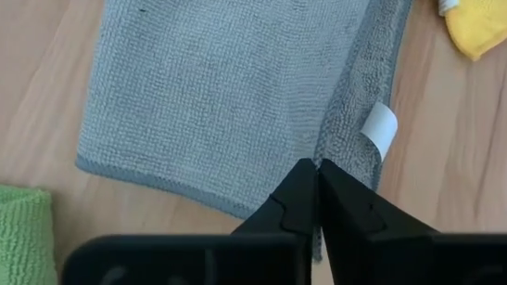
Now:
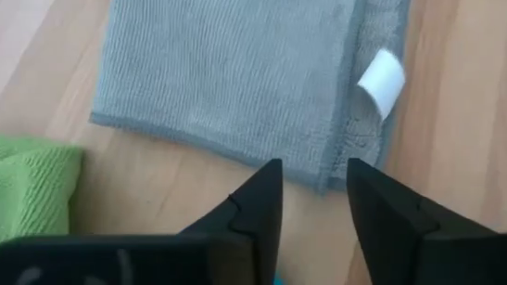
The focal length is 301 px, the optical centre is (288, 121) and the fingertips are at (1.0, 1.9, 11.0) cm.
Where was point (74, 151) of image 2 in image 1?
[46, 202]
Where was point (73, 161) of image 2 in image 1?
[47, 214]
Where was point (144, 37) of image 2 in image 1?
[136, 73]
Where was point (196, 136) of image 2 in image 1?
[187, 187]
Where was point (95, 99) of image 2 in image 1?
[77, 142]
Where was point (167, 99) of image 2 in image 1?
[157, 147]
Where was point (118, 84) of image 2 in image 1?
[102, 127]
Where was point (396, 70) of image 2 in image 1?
[391, 117]
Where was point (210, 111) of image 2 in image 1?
[207, 160]
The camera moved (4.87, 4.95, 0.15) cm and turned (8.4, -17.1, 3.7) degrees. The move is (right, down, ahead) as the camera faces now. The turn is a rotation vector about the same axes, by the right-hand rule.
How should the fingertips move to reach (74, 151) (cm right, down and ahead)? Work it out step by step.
Same point in image 1: (46, 202)
Lens distortion: small
Corrected for the turn = (46, 202) rotated by (-8.4, 17.1, -3.7) degrees = (167, 245)
Parallax in y = 245 - 151 = 94 px
Pixels from centre = 245 - 121 = 124 px
Depth = (focal length × move down - pixels from centre × move ahead) / parallax = (301 × 4.95 - 124 × 0.15) / 94 = (1489.95 - 18.6) / 94 = 1471.35 / 94 = 15.7 cm
Right of the camera ≈ -11.4 cm
Down from the camera ≈ 1.6 cm
From the fingertips = (right, down, depth) - fingertips = (-11.4, 1.6, 15.7) - (1.0, 1.9, 11.0) = (-12.4, -0.3, 4.7) cm
Would the fingertips close on that exact spot? no
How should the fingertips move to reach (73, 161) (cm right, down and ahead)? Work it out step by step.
Same point in image 1: (47, 214)
Lens distortion: small
Corrected for the turn = (47, 214) rotated by (-8.4, 17.1, -3.7) degrees = (167, 256)
Parallax in y = 256 - 161 = 95 px
Pixels from centre = 256 - 121 = 135 px
Depth = (focal length × move down - pixels from centre × move ahead) / parallax = (301 × 4.95 - 135 × 0.15) / 95 = (1489.95 - 20.25) / 95 = 1469.7 / 95 = 15.5 cm
Right of the camera = (x - centre x) × depth / focal length = (73 - 288) × 15.5 / 301 = -11.1 cm
Down from the camera = (y - centre y) × depth / focal length = (161 - 121) × 15.5 / 301 = 2.1 cm
From the fingertips = (right, down, depth) - fingertips = (-11.1, 2.1, 15.5) - (1.0, 1.9, 11.0) = (-12.1, 0.2, 4.5) cm
Would the fingertips close on that exact spot? no
